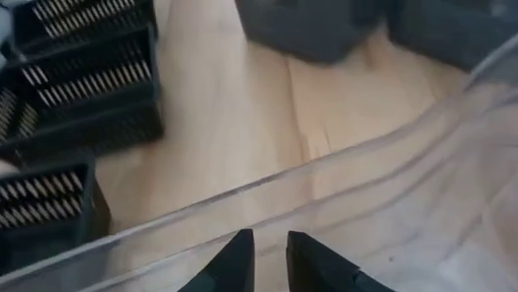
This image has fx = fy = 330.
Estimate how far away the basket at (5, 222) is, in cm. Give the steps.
Real size ≈ 6.9 cm
Edge pixels: (1, 178), (18, 267)
Size in pixels = √((18 - 1)² + (267 - 178)²) = 91 px
Depth = focal length × real size / size in pixels = 330 × 6.9 / 91 = 25.0 cm
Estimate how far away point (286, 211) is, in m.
0.23
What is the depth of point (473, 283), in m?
0.19
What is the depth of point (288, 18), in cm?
29.8
